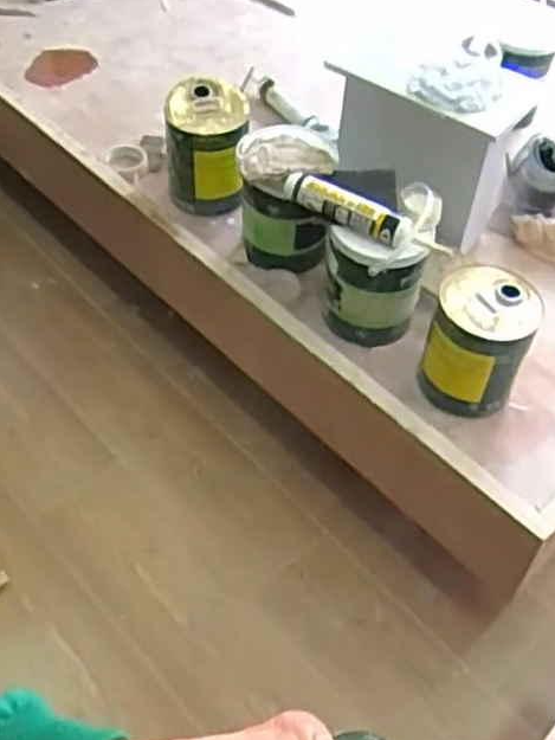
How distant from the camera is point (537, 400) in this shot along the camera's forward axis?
144.9cm

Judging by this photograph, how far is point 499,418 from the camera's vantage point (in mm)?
1425

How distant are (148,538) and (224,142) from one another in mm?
753

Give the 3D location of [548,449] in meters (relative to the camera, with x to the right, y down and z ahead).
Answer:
(0.447, 0.130, 1.360)

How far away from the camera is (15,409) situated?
1945mm

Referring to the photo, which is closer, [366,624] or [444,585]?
[366,624]

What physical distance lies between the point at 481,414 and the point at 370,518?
15.46 inches

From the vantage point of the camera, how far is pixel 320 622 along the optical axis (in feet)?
4.748

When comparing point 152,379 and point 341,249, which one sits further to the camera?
point 152,379

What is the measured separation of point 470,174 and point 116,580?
0.962 meters

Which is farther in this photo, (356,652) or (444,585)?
(444,585)

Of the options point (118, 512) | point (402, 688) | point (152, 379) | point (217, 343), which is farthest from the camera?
point (152, 379)

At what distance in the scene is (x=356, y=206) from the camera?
1.328 metres

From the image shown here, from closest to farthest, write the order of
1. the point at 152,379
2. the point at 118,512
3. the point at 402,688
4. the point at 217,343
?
the point at 402,688, the point at 118,512, the point at 217,343, the point at 152,379

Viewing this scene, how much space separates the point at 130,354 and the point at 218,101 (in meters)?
0.718

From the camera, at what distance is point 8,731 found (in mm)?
317

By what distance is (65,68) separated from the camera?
6.907ft

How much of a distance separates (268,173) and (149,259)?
0.534 meters

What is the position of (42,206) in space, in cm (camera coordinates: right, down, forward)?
(-63.0, -43.8, 222.9)

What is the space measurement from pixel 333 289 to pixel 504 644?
0.700 meters

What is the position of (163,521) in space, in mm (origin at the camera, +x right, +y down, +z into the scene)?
(-208, 277, 1569)

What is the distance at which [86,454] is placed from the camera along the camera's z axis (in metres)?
1.778

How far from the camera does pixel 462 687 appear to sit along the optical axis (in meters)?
1.381
